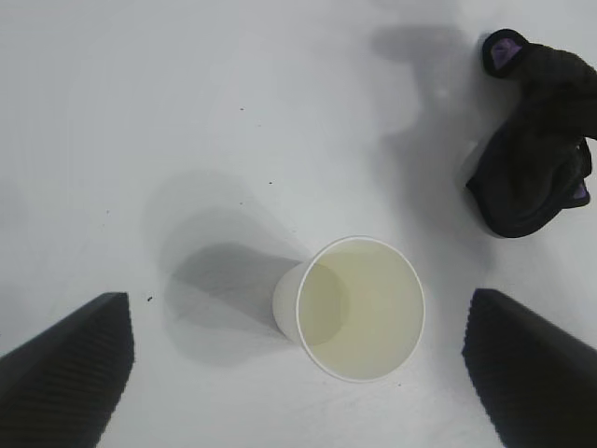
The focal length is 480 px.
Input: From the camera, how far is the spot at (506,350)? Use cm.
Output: about 10.0 centimetres
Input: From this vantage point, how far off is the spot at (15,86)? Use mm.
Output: about 268 millimetres
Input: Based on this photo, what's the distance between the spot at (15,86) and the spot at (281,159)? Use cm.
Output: about 15.9 centimetres
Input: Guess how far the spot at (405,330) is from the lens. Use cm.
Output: about 26.1 centimetres
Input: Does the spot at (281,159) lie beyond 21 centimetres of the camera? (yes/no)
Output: yes
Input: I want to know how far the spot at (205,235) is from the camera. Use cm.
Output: about 29.1 centimetres
